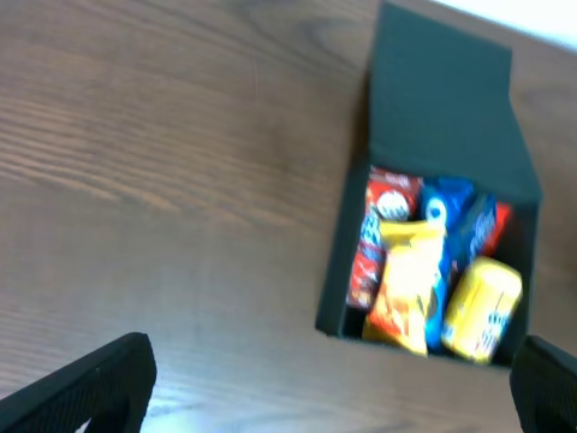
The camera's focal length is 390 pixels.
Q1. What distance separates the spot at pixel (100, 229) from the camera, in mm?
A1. ~402 millimetres

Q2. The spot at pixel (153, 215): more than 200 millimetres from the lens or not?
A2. yes

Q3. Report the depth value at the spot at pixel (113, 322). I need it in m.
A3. ~0.390 metres

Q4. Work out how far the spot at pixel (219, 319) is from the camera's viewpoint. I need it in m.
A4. ~0.403 metres

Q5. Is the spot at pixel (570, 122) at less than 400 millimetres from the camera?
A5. no

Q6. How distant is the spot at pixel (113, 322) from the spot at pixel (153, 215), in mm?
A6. ~108 millimetres

